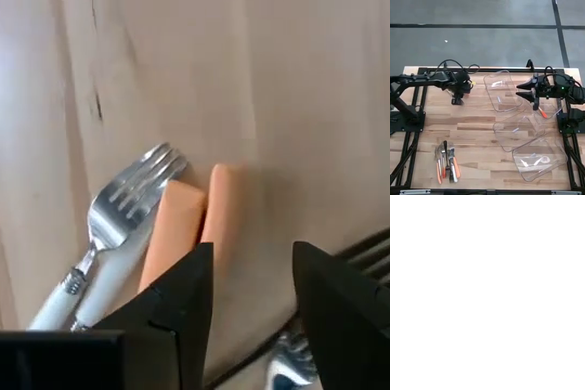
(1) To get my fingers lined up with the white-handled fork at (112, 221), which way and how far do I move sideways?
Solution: 2.4 in to the left.
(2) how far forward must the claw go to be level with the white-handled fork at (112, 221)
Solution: About 2.0 in.
